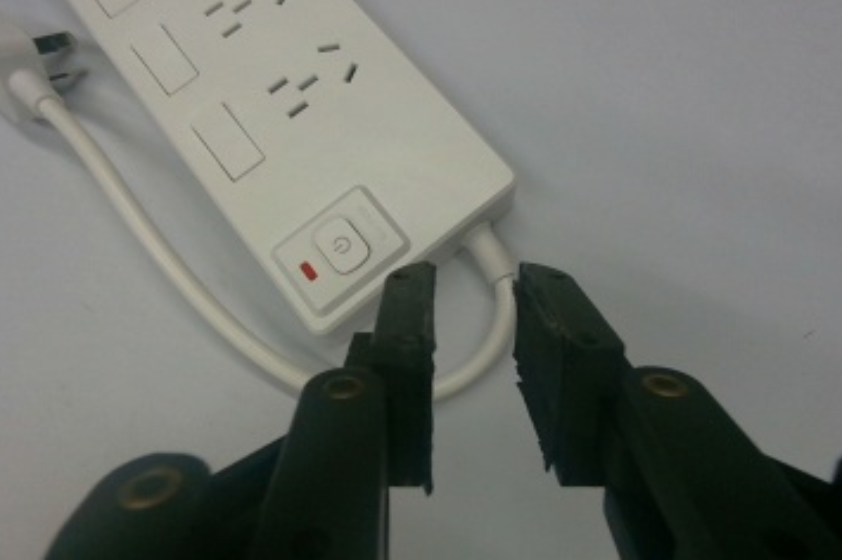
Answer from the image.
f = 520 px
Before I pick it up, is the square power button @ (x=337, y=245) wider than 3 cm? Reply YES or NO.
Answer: NO
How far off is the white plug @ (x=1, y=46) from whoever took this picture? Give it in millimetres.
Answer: Roughly 183 mm.
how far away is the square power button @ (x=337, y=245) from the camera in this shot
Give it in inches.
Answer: 6.6 in, roughly.
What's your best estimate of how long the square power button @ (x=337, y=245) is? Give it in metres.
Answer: Approximately 0.019 m.
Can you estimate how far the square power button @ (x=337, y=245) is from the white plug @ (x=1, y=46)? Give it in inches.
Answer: The distance is about 5.7 in.
